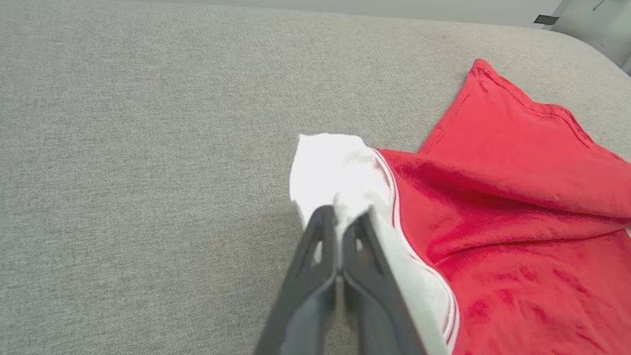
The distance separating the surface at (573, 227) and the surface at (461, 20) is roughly 638 millimeters.
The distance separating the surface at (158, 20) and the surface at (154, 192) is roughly 207 millimeters.
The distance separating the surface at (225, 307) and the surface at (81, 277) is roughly 78 millimeters.
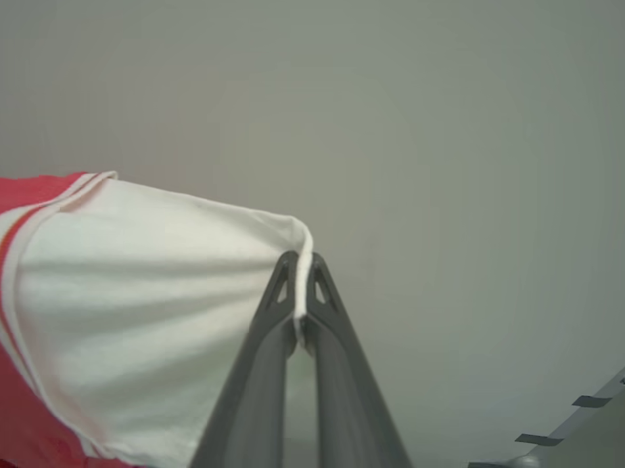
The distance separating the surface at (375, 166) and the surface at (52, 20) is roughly 253 millimeters.
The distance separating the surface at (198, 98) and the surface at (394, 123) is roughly 147 millimeters.
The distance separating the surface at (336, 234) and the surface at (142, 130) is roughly 181 millimeters.
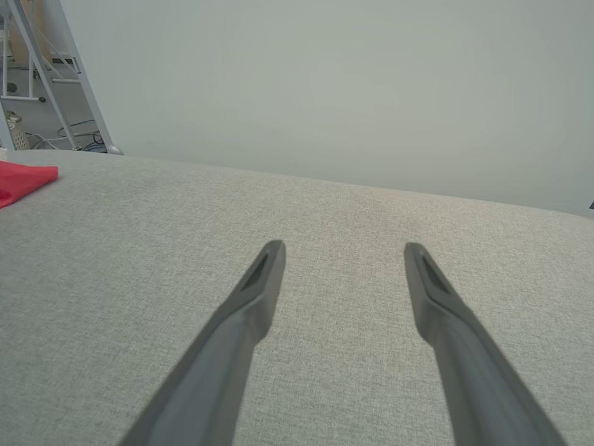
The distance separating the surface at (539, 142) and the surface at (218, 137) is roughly 672 millimeters.
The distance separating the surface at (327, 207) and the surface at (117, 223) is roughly 242 millimeters.
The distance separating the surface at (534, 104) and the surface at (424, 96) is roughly 193 millimeters.
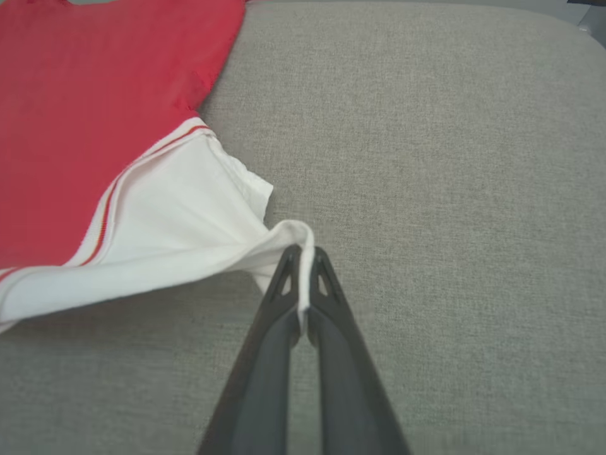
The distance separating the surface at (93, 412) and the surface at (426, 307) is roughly 181 millimeters.
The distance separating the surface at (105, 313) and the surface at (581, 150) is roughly 326 millimeters.
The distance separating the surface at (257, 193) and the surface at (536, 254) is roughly 166 millimeters.
